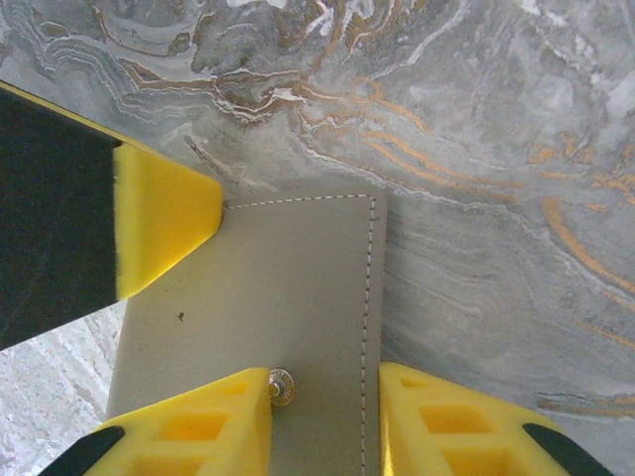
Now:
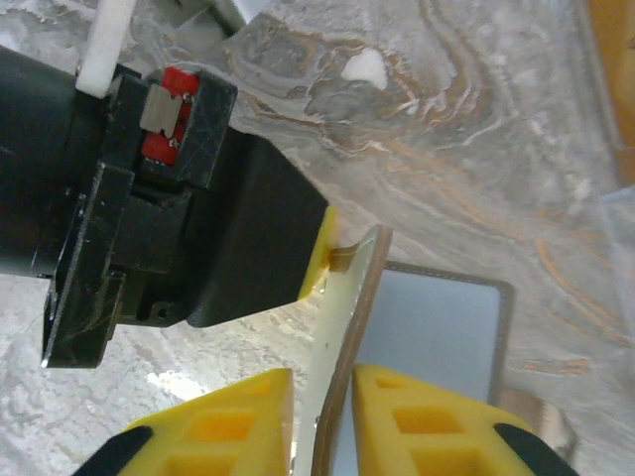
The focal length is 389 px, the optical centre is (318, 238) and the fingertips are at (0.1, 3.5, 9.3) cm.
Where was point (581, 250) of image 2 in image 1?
[628, 207]
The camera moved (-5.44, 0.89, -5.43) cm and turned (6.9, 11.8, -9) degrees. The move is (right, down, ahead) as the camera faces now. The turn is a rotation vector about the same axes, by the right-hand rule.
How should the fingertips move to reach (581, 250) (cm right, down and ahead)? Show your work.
Match in image 1: (628, 207)
Lens distortion: small
With the camera's turn undone = (628, 207) rotated by (-6.9, -11.8, 9) degrees = (513, 292)
Disparity in x = 513 - 581 = -68 px
Pixels from centre = 513 - 318 = 195 px
Depth = (focal length · move right - pixels from centre · move ahead) / disparity = (389 · (-5.44) - 195 · (-5.43)) / (-68) = (-2116.16 - (-1058.85)) / (-68) = -1057.31 / (-68) = 15.5 cm
Right of the camera ≈ 10.6 cm
Down from the camera ≈ 0.5 cm
Offset = (right, down, depth) - fingertips = (10.6, 0.5, 15.5) - (0.1, 3.5, 9.3) = (10.5, -3.0, 6.2) cm
Between the fingers? no
